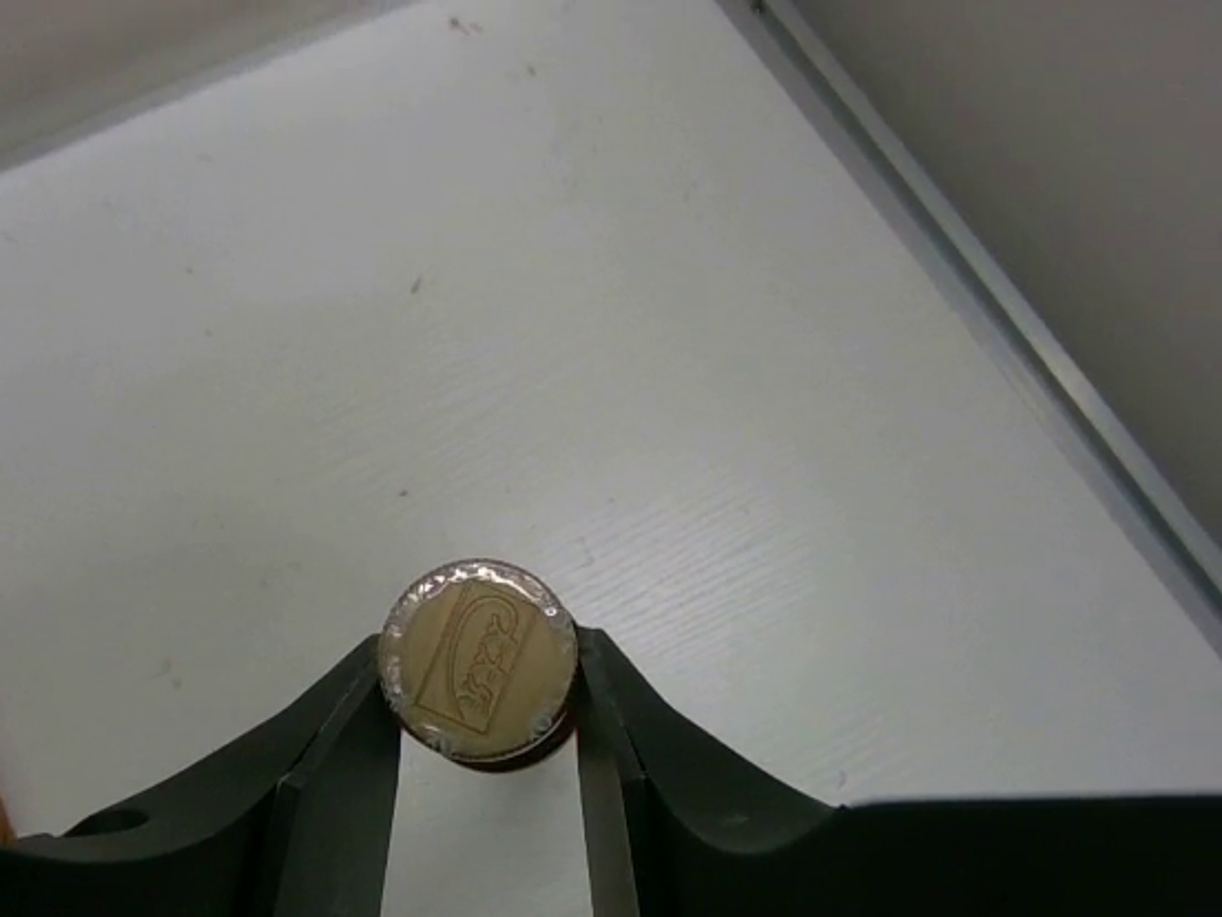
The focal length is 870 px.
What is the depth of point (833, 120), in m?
0.39
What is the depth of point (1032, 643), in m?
0.31
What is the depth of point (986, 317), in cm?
35.5
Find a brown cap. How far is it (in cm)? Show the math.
Location: (477, 641)
Endpoints: (478, 561), (478, 767)
Apparent size = 767 - 561 = 206 px
Physical size ≈ 2.9 cm
Distance = focal length · physical size / apparent size = 870 · 2.9 / 206 = 12.2 cm
